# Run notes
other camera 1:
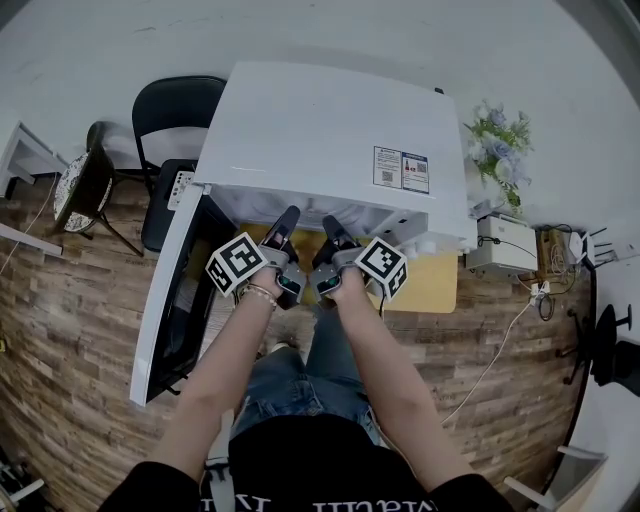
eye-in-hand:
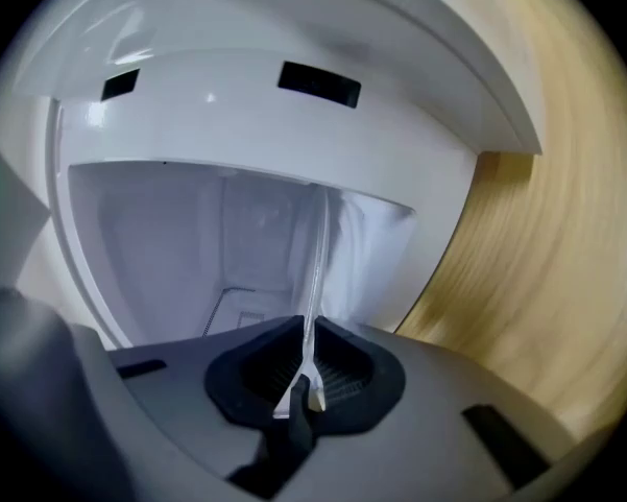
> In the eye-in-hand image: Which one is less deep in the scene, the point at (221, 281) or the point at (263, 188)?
point at (263, 188)
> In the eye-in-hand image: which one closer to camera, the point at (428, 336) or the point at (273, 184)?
point at (428, 336)
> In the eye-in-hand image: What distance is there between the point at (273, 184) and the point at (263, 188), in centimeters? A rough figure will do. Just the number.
2
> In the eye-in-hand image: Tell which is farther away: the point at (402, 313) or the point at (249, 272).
point at (249, 272)
